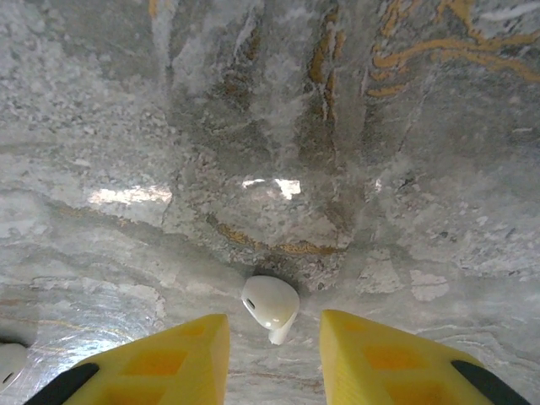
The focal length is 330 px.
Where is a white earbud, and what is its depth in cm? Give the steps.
Position in the image: (271, 299)
Endpoints: (255, 318), (294, 290)
Apparent size = sqrt((294 - 255)**2 + (318 - 290)**2) = 48 px
Actual size ~ 1.4 cm
Distance = focal length * actual size / apparent size = 330 * 1.4 / 48 = 9.6 cm
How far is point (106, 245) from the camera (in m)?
0.094
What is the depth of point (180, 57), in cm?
6.5
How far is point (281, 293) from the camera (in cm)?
9.9
